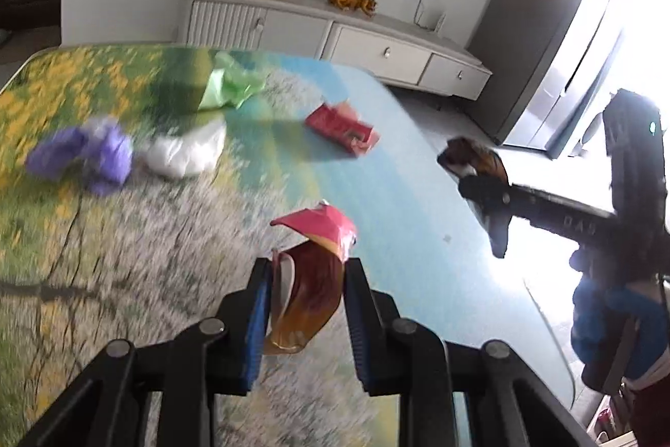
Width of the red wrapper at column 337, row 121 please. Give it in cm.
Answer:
4 cm
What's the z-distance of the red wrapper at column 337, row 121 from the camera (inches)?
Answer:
13 in
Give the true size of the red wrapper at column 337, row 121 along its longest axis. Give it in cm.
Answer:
7 cm
